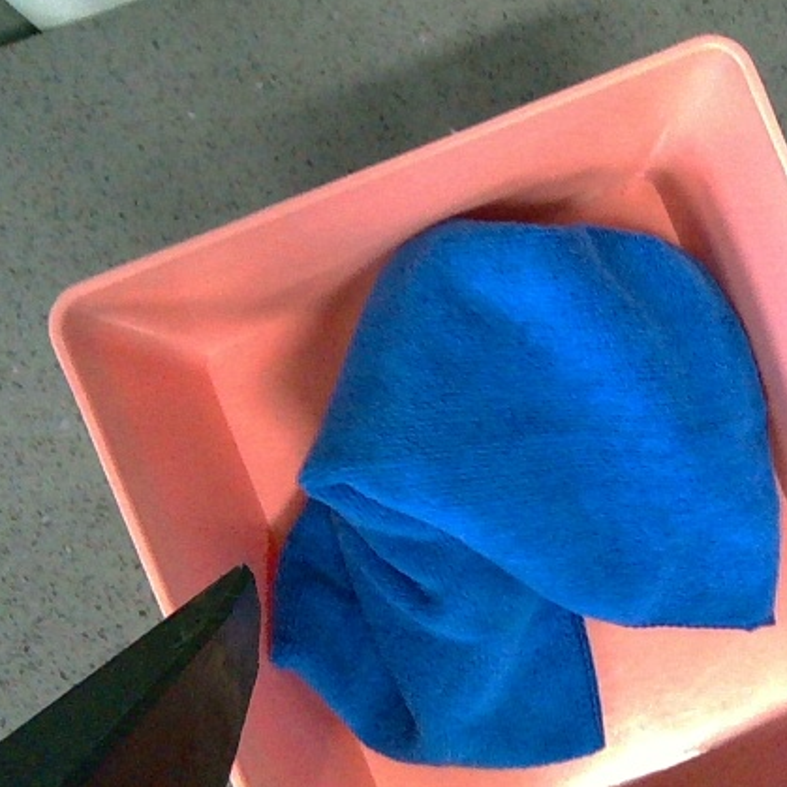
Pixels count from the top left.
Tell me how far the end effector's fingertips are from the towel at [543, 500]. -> 17.7 centimetres.
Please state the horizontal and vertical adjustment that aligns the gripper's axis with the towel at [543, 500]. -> 0.9 centimetres to the right; 9.3 centimetres down.
